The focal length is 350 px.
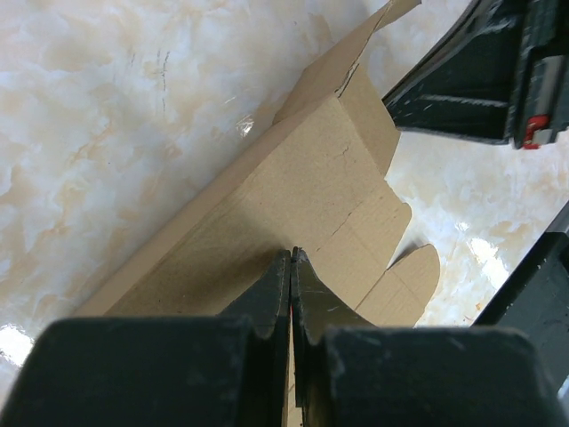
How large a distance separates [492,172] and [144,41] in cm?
29.7

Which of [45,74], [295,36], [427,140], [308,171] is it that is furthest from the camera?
[427,140]

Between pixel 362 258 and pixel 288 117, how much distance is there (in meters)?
0.127

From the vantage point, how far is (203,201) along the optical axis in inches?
6.85

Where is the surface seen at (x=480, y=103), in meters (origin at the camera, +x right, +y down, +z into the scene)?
(0.106, -0.061, 0.190)

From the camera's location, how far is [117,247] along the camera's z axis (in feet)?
0.662

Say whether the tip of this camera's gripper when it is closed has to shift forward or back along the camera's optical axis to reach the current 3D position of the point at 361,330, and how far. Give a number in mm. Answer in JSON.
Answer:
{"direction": "back", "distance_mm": 116}

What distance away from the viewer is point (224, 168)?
0.731 ft

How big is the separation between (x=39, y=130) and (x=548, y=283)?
43.8 centimetres

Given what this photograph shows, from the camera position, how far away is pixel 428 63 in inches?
7.62

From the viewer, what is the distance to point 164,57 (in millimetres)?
207

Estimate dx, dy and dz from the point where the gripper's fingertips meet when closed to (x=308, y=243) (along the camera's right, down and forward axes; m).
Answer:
(0.008, -0.006, 0.007)

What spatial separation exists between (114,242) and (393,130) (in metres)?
0.169

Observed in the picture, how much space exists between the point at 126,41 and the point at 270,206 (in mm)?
141

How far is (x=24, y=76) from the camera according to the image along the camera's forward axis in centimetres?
18.2

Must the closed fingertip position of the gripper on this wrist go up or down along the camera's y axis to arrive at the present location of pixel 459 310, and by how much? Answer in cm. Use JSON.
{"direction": "down", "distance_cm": 6.5}

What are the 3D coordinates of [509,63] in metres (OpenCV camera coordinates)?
(0.111, -0.075, 0.172)

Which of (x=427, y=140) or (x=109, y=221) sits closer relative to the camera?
(x=109, y=221)

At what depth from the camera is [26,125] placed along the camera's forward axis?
7.21 inches

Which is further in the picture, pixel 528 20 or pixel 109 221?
pixel 109 221

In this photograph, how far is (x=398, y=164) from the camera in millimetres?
273

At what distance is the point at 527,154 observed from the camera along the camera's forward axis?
0.327 meters

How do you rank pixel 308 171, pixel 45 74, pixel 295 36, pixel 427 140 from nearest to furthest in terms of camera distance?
1. pixel 308 171
2. pixel 45 74
3. pixel 295 36
4. pixel 427 140

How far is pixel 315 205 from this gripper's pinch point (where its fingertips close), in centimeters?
2.6

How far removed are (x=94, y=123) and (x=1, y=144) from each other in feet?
0.150

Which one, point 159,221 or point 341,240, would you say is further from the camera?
point 341,240

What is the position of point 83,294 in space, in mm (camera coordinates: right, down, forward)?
(-117, 46, 196)
